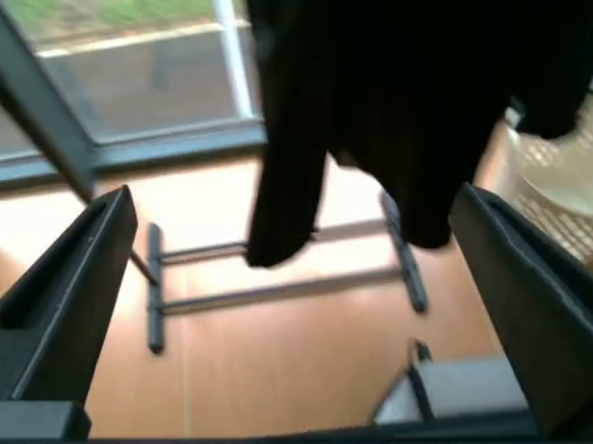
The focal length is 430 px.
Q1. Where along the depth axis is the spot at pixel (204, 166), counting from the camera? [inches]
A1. 59.6 in.

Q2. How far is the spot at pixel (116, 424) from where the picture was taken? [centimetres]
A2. 108.1 cm.

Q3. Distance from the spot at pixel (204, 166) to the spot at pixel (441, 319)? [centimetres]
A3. 92.2 cm.

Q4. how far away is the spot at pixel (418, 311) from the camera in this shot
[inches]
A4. 48.3 in.

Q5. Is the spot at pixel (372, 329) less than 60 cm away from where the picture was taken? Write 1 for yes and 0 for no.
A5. 0

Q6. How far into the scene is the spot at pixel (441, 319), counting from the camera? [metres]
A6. 1.226 m.

